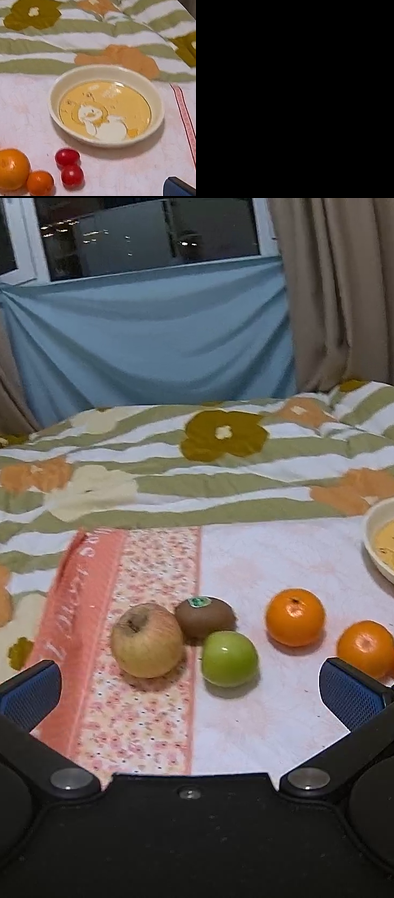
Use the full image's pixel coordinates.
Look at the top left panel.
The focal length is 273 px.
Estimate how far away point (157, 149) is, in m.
0.421
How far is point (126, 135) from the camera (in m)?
0.433
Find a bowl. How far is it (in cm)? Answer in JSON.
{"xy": [157, 113], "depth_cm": 44.9}
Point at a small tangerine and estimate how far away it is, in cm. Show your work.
Location: (39, 182)
Edges: (26, 184), (54, 184)
Apparent span = 54 - 26 = 28 px
True span ≈ 3.6 cm
Depth = focal length * true span / apparent span = 273 * 3.6 / 28 = 35.1 cm
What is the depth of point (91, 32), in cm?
98.2
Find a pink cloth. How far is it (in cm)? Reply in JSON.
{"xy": [12, 94], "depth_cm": 51.2}
